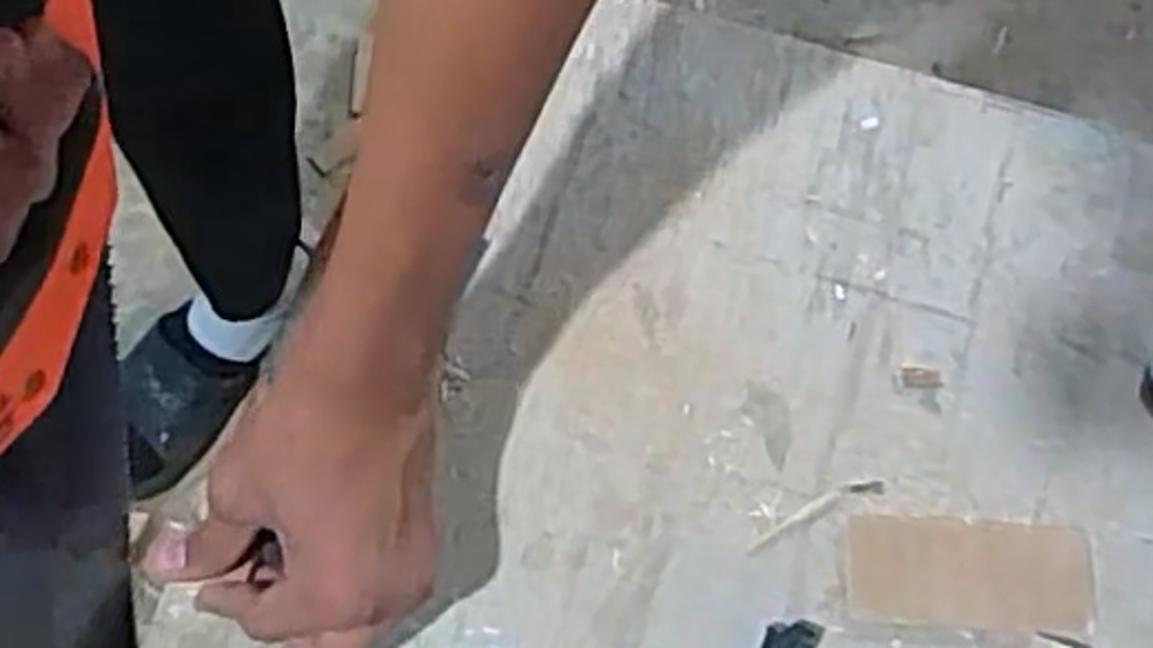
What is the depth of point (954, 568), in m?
0.520
